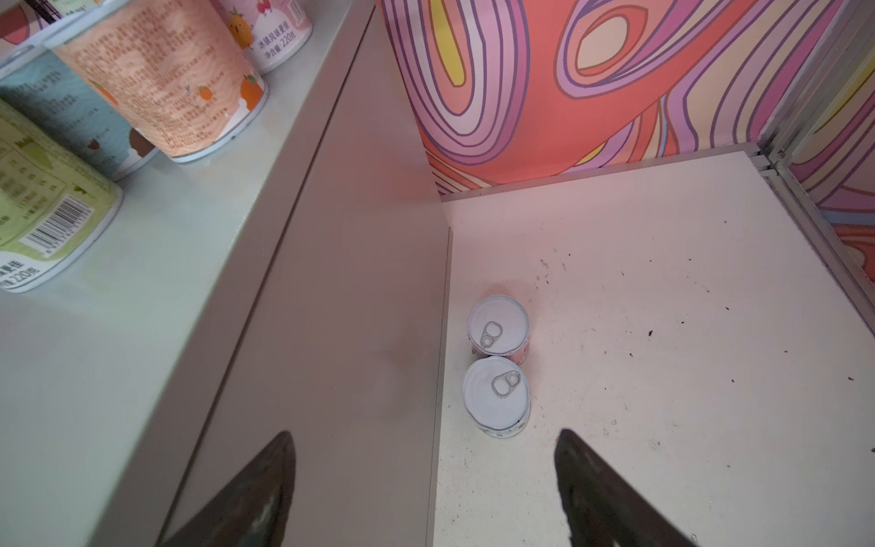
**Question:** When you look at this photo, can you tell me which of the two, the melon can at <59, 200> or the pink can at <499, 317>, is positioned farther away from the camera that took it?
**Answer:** The pink can

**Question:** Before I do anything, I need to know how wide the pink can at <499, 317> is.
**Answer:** About 7.4 centimetres

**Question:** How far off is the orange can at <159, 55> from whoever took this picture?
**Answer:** About 14.5 centimetres

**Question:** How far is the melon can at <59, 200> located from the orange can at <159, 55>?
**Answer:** About 8.7 centimetres

